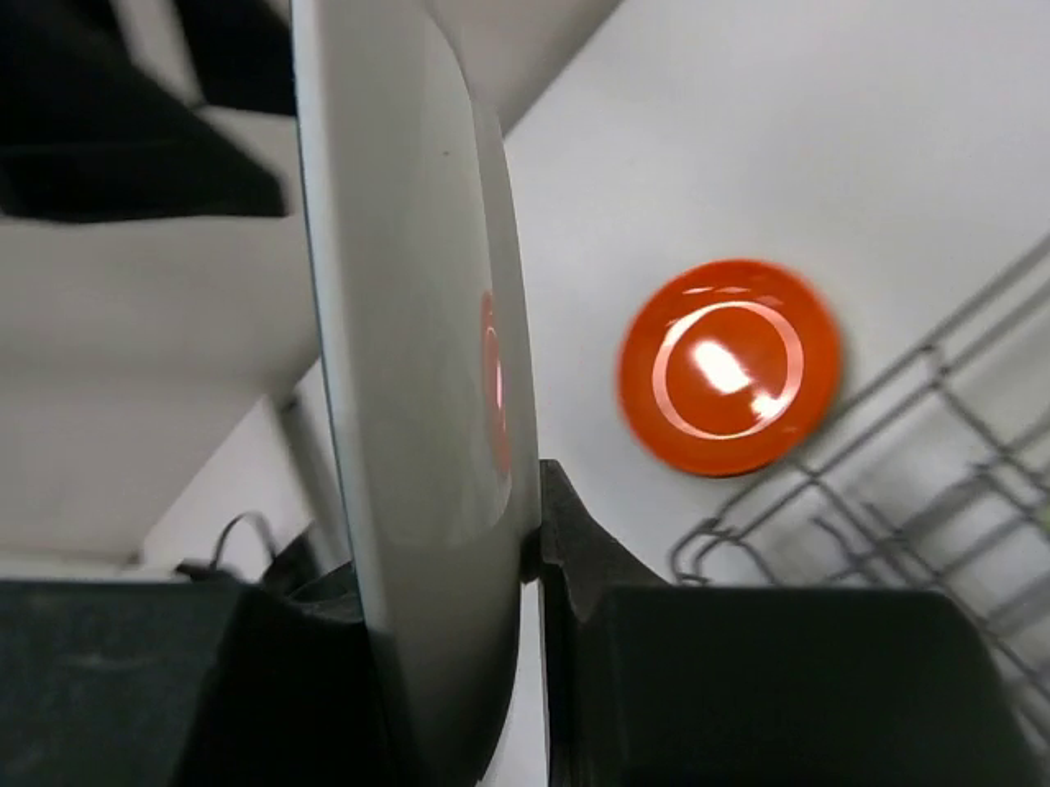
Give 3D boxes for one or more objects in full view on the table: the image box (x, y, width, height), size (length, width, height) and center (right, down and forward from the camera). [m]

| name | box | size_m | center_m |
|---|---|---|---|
| orange plate | [619, 259, 223, 218] | [0.145, 0.145, 0.019] | [0.136, -0.018, 0.438] |

